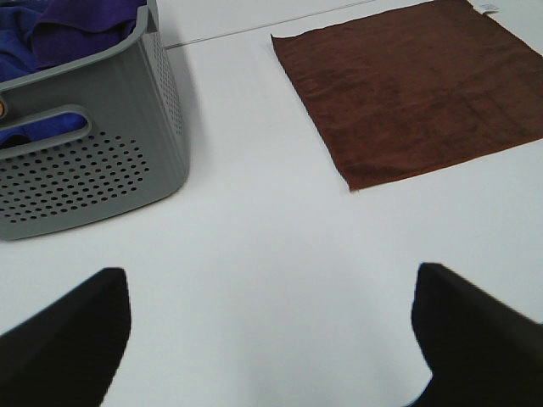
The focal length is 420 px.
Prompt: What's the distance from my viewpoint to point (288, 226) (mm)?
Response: roughly 435 mm

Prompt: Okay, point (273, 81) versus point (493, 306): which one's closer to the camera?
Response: point (493, 306)

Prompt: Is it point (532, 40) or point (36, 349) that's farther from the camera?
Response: point (532, 40)

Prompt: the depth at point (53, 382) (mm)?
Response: roughly 80 mm

